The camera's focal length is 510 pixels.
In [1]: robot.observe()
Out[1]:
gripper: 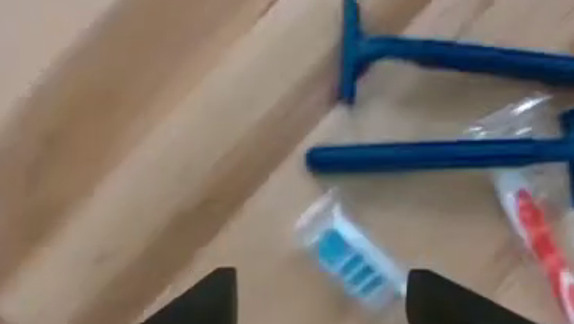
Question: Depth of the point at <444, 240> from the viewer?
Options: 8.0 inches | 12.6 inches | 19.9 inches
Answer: 8.0 inches

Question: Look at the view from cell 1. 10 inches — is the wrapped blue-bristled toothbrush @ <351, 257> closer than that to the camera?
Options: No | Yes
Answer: Yes

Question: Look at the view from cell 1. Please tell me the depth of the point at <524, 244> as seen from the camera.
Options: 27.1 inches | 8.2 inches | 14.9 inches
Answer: 8.2 inches

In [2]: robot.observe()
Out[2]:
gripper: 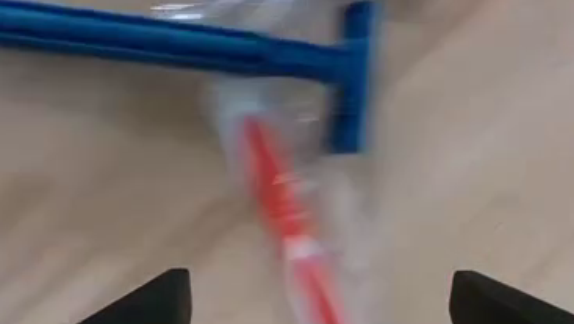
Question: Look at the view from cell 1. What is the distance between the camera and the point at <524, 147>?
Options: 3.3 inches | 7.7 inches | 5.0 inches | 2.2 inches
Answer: 7.7 inches

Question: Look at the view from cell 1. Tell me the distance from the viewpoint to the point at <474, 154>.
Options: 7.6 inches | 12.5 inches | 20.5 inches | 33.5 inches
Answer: 7.6 inches

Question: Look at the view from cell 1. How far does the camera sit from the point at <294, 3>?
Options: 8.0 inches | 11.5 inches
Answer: 8.0 inches

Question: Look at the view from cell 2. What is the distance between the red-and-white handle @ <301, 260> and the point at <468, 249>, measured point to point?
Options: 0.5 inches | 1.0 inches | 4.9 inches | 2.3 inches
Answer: 2.3 inches

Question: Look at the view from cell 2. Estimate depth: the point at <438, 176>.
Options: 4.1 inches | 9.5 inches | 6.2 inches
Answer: 6.2 inches

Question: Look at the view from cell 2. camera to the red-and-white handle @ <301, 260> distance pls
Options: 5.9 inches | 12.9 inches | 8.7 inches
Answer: 5.9 inches

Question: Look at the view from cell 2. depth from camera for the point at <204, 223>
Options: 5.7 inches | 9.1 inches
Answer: 5.7 inches

